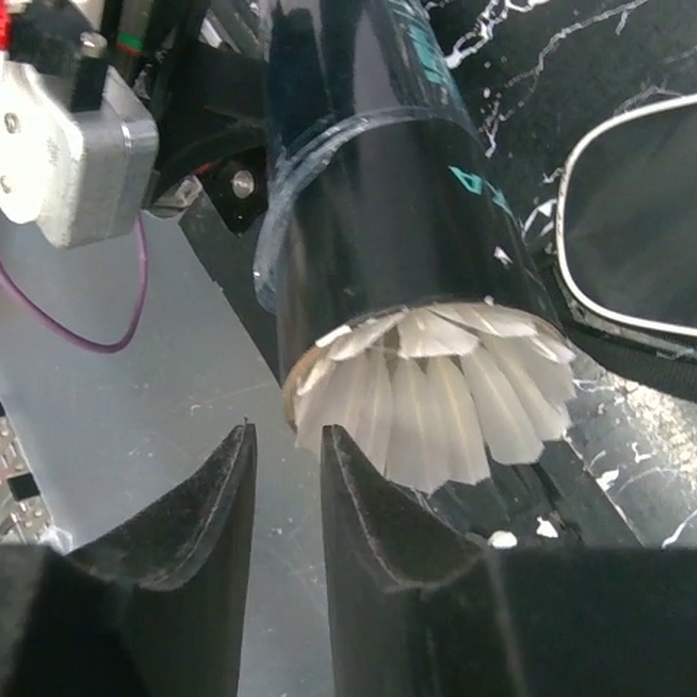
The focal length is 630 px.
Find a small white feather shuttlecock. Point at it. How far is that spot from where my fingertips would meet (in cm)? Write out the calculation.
Where the fingertips would meet: at (287, 439), depth ≈ 14.9 cm
Small white feather shuttlecock: at (440, 381), depth ≈ 15.3 cm
Ahead = object depth − fingertip depth = 15.3 − 14.9 = 0.4 cm
Right of the fingertips ≈ 3.7 cm
Down from the fingertips ≈ -1.4 cm
Total distance = √(ahead² + right² + down²) = √(0.4² + 3.7² + (-1.4)²) = 4.0 cm
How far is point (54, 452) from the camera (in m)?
0.687
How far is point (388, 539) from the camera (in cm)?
7.9
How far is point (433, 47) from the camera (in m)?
0.194
